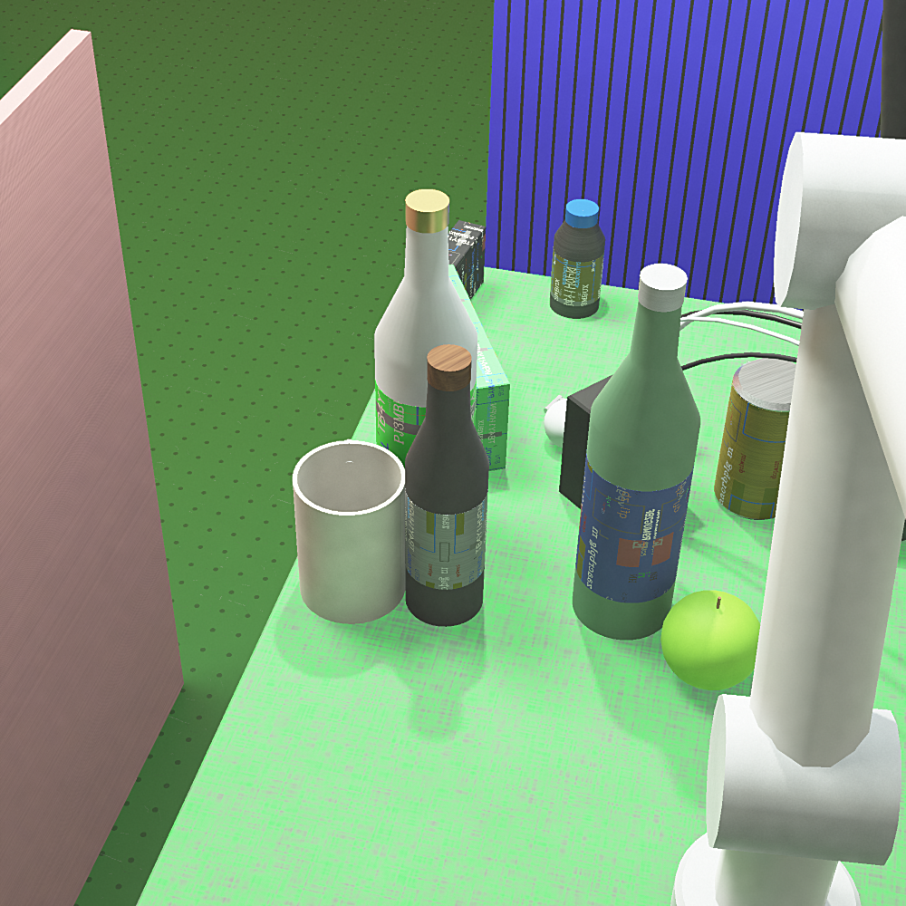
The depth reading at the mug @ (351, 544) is 43 in.
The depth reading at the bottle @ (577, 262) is 56 in.
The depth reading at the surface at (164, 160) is 125 in.
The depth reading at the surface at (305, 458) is 45 in.
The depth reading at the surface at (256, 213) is 119 in.
